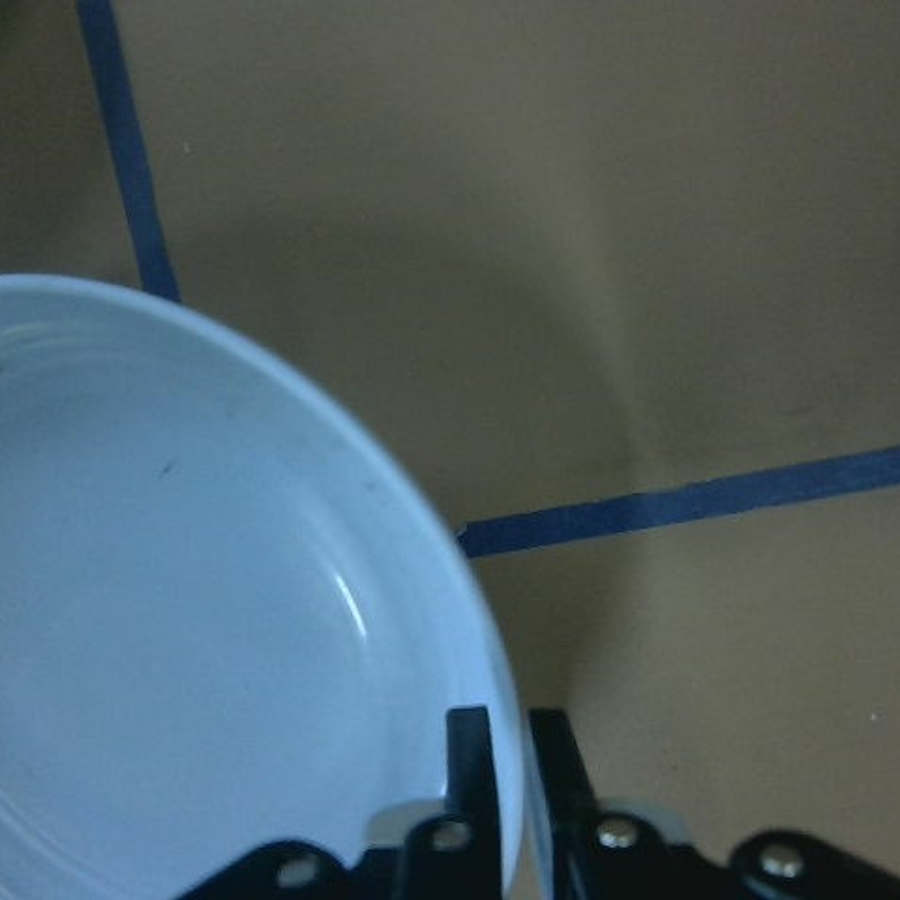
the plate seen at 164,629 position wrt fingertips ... 0.086 meters to the left, then 0.002 meters up, then 0.073 meters forward
